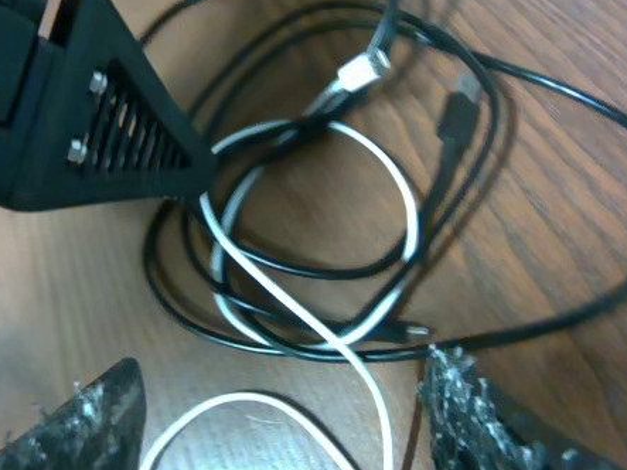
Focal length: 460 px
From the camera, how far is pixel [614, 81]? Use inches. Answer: Maybe 8.0 in.
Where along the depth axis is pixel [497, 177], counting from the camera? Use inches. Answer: Close to 7.9 in.
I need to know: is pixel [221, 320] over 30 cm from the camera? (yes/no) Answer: No
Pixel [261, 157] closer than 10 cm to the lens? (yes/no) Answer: No
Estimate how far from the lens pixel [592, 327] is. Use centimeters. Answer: It's about 17.5 cm away.
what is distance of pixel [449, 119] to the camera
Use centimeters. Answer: It's 21.3 cm away.
